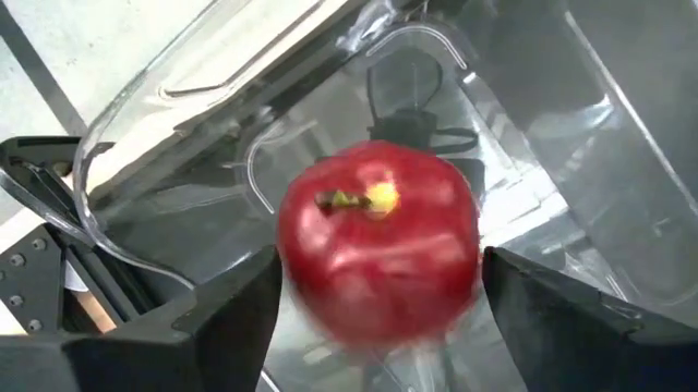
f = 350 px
(1) how much to nudge the hand left or right for the red apple at column 375, row 250
Solution: left 0.4 cm
